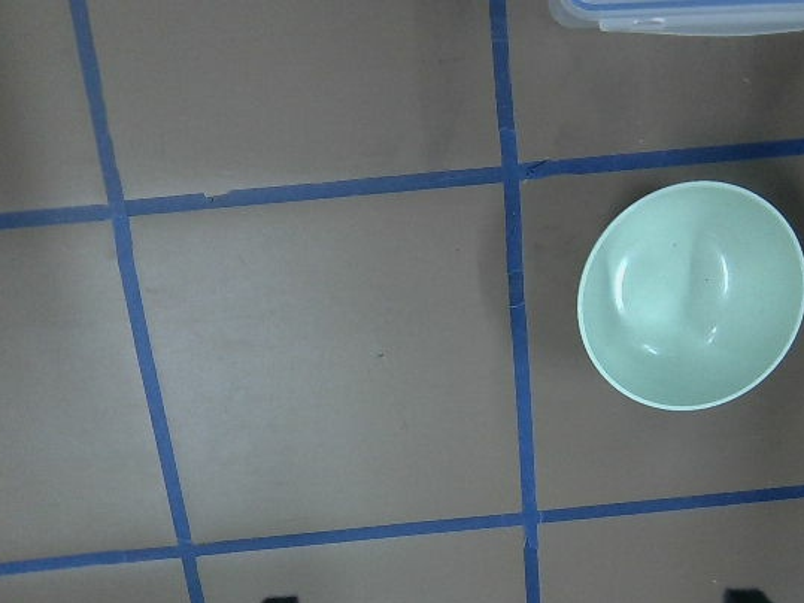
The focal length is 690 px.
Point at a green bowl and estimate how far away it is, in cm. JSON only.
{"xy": [689, 306], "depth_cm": 45.5}
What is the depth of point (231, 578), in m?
0.503
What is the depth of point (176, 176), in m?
0.427
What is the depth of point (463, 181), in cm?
43.4
